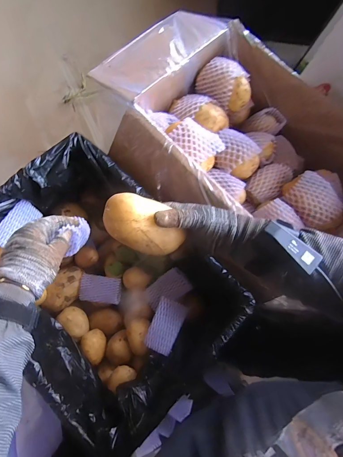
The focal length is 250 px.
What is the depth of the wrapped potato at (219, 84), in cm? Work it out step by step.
Edge pixels: (200, 71), (250, 100)
True size ~ 12.3 cm
Size in pixels = sqrt((250 - 200)**2 + (100 - 71)**2) = 58 px
Distance from the camera = focal length * true size / size in pixels = 250 * 12.3 / 58 = 53.0 cm
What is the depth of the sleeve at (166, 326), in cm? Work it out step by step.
Edge pixels: (175, 301), (155, 352)
True size ~ 10.7 cm
Size in pixels = sqrt((175 - 155)**2 + (352 - 301)**2) = 55 px
Distance from the camera = focal length * true size / size in pixels = 250 * 10.7 / 55 = 48.6 cm
